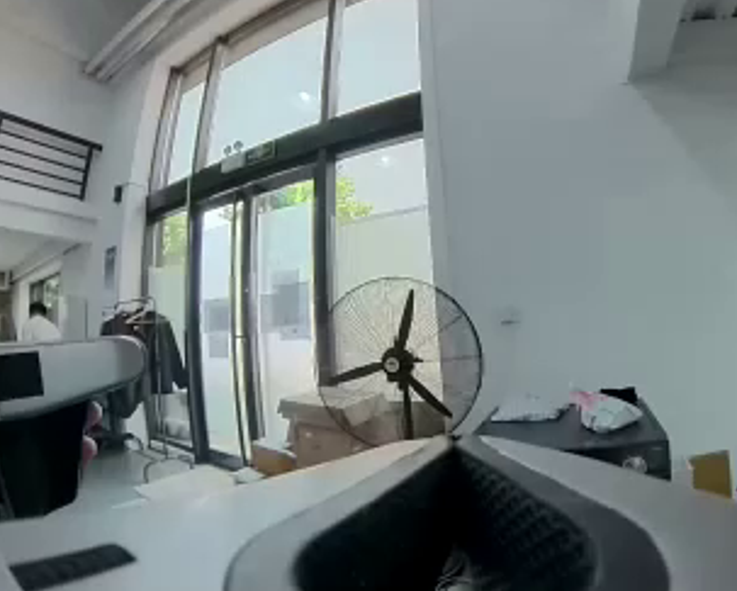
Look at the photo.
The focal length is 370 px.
- the spot at (x=278, y=436) range from camera: 10ft
- z offset the spot at (x=215, y=156) from the spot at (x=502, y=88): 7ft
- camera proximity the spot at (x=280, y=426) vs the spot at (x=392, y=259): the spot at (x=392, y=259)
- lens-to-spot at (x=307, y=205) distance: 10ft
- depth reading for the spot at (x=417, y=52): 8ft
